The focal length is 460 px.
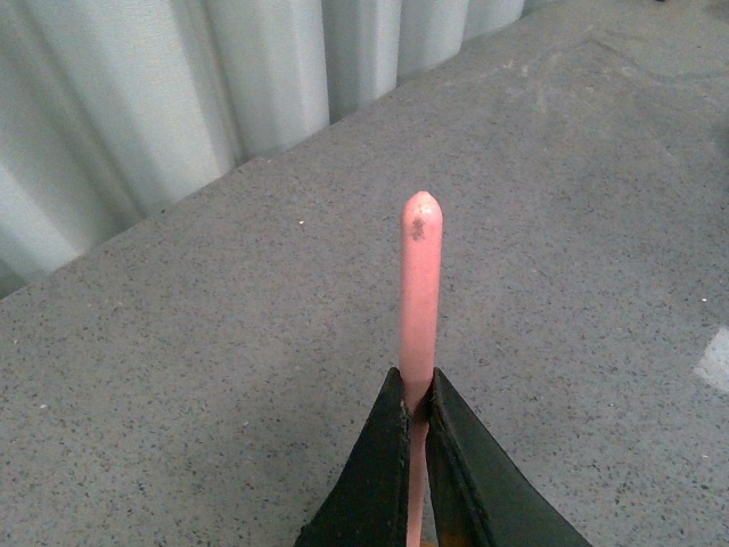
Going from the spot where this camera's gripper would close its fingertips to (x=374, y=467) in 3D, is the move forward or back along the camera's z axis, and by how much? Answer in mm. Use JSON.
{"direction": "back", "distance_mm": 31}

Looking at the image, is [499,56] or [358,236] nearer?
[358,236]

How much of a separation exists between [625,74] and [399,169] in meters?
0.33

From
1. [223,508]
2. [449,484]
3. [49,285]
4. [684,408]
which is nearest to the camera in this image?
[449,484]

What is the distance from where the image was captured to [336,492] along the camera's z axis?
6.5cm

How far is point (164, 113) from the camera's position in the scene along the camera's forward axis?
13.89 inches

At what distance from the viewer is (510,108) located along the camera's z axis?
19.03 inches

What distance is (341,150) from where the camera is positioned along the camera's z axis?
1.437 feet

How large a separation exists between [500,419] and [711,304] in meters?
0.20

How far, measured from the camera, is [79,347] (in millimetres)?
309

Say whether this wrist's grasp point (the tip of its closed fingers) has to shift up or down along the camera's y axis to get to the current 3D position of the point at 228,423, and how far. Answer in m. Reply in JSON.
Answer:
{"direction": "down", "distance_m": 0.067}

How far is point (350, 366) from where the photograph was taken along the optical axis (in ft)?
1.00

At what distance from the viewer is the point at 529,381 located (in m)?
0.30

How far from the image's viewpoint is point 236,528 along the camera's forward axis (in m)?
0.25

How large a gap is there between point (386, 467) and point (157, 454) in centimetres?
24.7

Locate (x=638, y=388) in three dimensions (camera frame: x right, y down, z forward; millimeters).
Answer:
(181, 72, 298)

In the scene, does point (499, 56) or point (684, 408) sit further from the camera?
point (499, 56)

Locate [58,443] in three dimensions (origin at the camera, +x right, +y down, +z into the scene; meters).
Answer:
(-0.185, 0.099, 0.270)

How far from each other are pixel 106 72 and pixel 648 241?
0.44m

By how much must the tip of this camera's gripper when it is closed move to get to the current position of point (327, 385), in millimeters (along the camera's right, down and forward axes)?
(-32, 47, 195)

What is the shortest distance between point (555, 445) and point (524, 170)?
0.25 m

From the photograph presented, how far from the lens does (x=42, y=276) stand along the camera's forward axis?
1.204 feet

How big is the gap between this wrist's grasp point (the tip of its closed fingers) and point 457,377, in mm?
211

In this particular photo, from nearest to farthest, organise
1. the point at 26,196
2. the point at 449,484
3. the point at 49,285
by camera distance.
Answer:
the point at 449,484, the point at 26,196, the point at 49,285

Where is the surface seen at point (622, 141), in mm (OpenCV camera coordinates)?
(260, -138, 453)

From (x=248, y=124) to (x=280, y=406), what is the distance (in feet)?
1.01

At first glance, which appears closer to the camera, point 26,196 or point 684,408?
point 684,408
